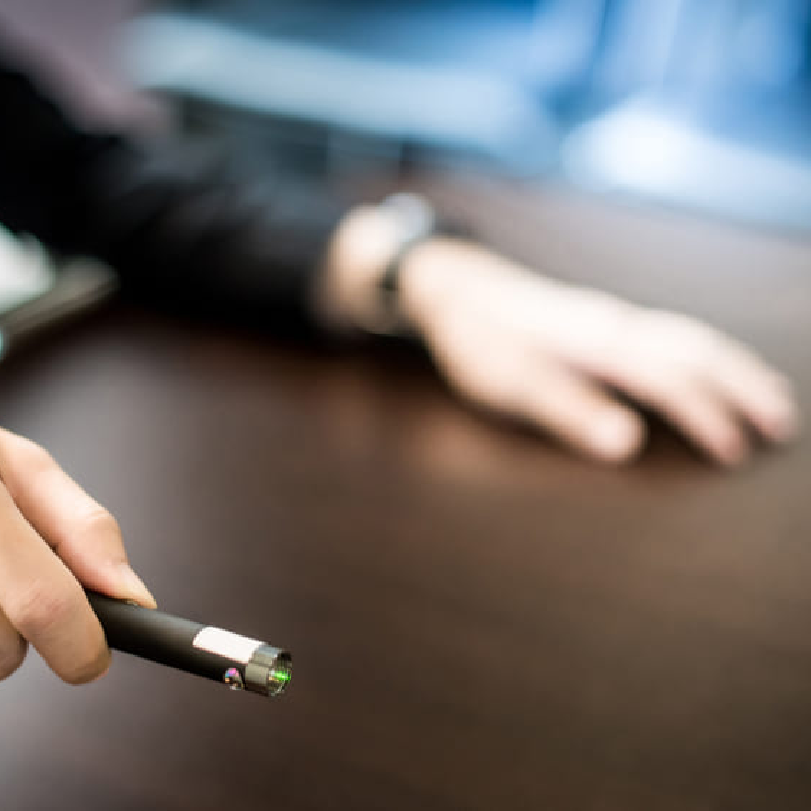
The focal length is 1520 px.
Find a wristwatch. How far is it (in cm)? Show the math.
Position in the image: (408, 239)
Edges: (379, 334), (422, 198)
Size in the image = √((422 − 379)² + (334 − 198)²) = 143 px
Physical size ≈ 6.0 cm
Distance from the camera = focal length × physical size / size in the image = 1520 × 6.0 / 143 = 63.8 cm
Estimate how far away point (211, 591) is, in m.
0.431
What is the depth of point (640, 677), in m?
0.410
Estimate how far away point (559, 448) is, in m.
0.548
